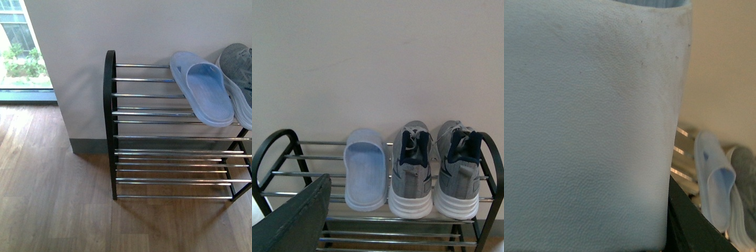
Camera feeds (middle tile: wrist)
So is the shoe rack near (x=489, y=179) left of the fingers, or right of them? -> Right.
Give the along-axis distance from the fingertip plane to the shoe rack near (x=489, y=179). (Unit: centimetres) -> 25.9 cm.
